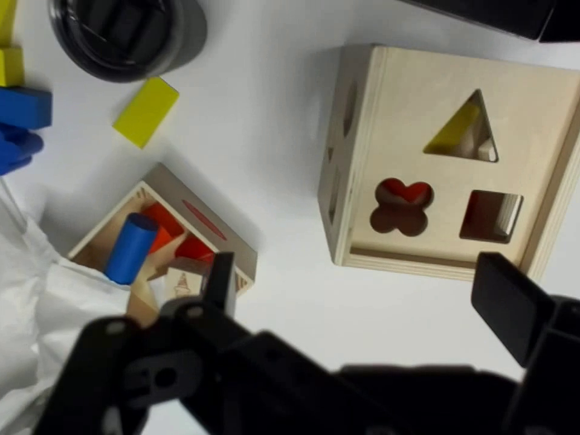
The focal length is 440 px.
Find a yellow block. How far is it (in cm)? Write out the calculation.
Position in the image: (138, 121)
Endpoints: (127, 137), (167, 84)
Apparent size = √((167 - 127)² + (137 - 84)²) = 66 px
Physical size ≈ 5.9 cm
Distance from the camera = focal length × physical size / apparent size = 440 × 5.9 / 66 = 39.3 cm
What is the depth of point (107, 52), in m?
0.26
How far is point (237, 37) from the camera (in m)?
0.38
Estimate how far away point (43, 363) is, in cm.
37.7
